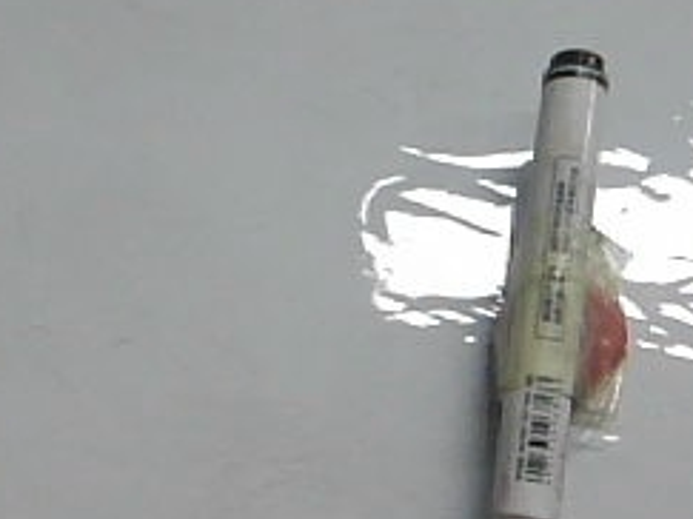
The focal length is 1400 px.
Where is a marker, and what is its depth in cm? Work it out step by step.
Position in the image: (543, 297)
Opposite edges: (498, 340), (577, 351)
Size in the image = sqrt((577 - 498)^2 + (351 - 340)^2) = 80 px
Actual size: about 1.8 cm
Distance from the camera = focal length * actual size / size in the image = 1400 * 1.8 / 80 = 31.5 cm
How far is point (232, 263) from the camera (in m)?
0.340
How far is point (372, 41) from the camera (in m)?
0.364
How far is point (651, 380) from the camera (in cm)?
32.8
